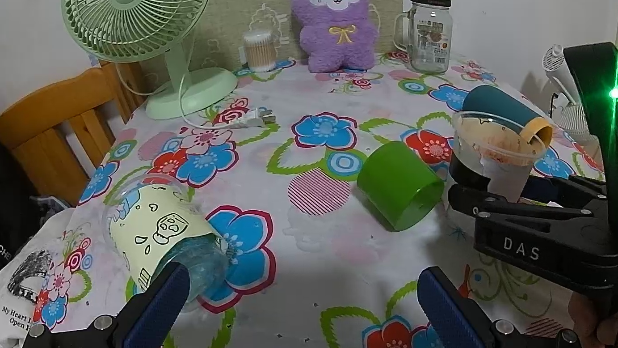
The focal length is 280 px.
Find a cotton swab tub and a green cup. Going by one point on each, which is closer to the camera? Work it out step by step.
Cotton swab tub: at (260, 50), depth: about 45.3 cm
Green cup: at (400, 184), depth: about 17.5 cm
Compare the depths: 17.5 < 45.3
Closer: green cup
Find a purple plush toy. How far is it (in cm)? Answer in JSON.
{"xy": [337, 17], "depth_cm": 38.3}
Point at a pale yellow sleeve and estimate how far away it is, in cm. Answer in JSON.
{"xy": [165, 231], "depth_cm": 14.0}
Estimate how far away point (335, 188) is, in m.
0.24
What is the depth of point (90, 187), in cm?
28.6
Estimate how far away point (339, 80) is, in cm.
41.4
